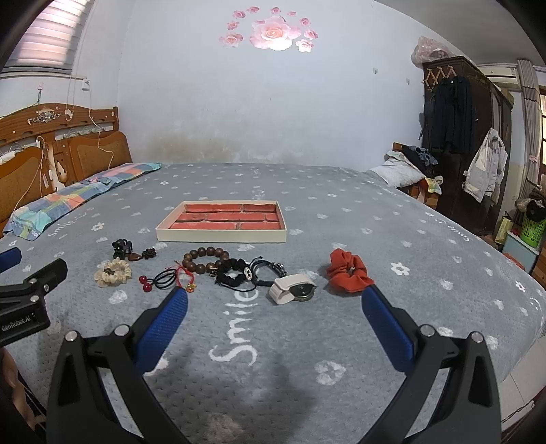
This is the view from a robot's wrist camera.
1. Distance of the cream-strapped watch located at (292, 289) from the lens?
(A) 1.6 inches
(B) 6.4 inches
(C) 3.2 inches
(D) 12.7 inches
D
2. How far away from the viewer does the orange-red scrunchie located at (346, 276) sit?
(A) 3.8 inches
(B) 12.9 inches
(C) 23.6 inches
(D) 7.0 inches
B
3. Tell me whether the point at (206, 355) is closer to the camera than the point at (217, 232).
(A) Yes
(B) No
A
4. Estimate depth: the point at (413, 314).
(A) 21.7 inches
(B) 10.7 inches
B
